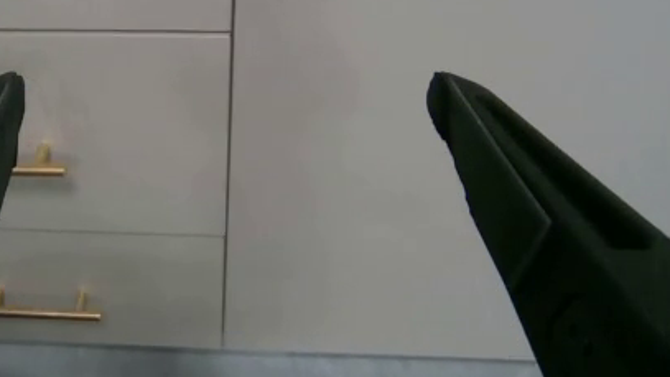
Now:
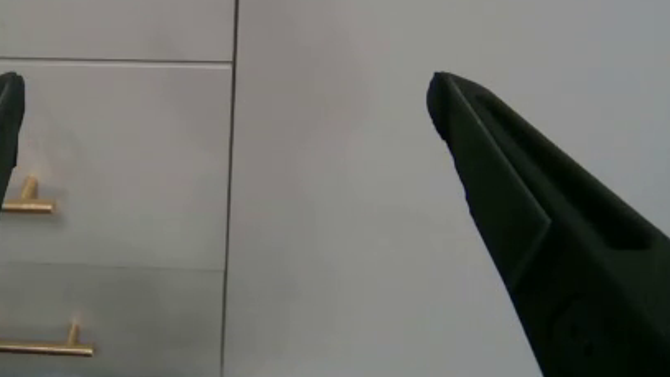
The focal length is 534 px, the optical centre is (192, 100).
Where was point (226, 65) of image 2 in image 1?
[225, 34]
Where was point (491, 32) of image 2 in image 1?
[469, 4]
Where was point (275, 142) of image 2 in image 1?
[271, 111]
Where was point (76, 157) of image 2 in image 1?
[86, 125]
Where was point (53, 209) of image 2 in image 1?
[65, 174]
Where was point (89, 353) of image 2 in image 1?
[97, 317]
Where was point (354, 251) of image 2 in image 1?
[347, 219]
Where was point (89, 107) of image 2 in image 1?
[99, 77]
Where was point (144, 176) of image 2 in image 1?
[149, 145]
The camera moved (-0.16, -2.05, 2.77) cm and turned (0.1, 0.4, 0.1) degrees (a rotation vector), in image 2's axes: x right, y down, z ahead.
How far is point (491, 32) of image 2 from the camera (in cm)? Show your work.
Same point in image 1: (469, 4)
Lens distortion: small
Without the rotation = (469, 4) rotated by (-0.1, -0.4, -0.1) degrees = (464, 5)
Disparity in x = 464 - 491 = -27 px
Pixels from centre = 464 - 192 = 272 px
Depth = (focal length * move right - pixels from centre * move ahead) / disparity = (534 * (-0.16) - 272 * 2.77) / (-27) = (-85.44 - 753.44) / (-27) = -838.88 / (-27) = 31.1 cm
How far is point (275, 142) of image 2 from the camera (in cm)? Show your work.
Same point in image 1: (271, 111)
Lens distortion: small
Without the rotation = (271, 111) rotated by (-0.1, -0.4, -0.1) degrees = (267, 112)
Disparity in y = 112 - 142 = -30 px
Pixels from centre = 112 - 100 = 12 px
Depth = (focal length * move down - pixels from centre * move ahead) / disparity = (534 * (-2.05) - 12 * 2.77) / (-30) = (-1094.7 - 33.24) / (-30) = -1127.94 / (-30) = 37.6 cm
